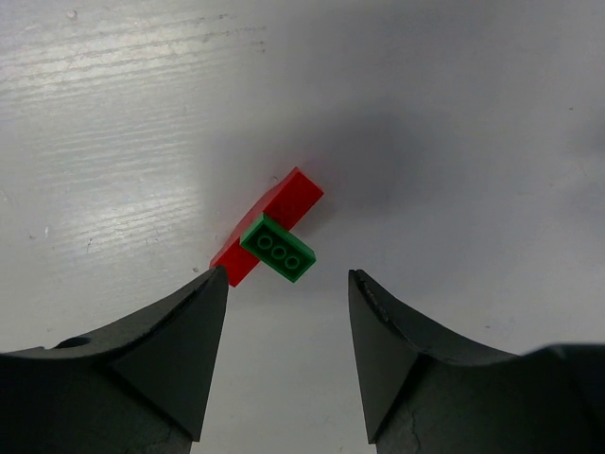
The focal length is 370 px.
Operator: my fingertips and the small green plastic brick: how far apart? Reply in plain English.
Robot: Roughly 2.3 cm.
Operator: lateral offset of the long red lego from the gripper fingers? Reply in plain English.
Robot: My estimate is 0.2 cm to the right.
Operator: The long red lego: how far in front of the fingers, along the direction the hand points? Reply in plain English.
Robot: 3.5 cm ahead.
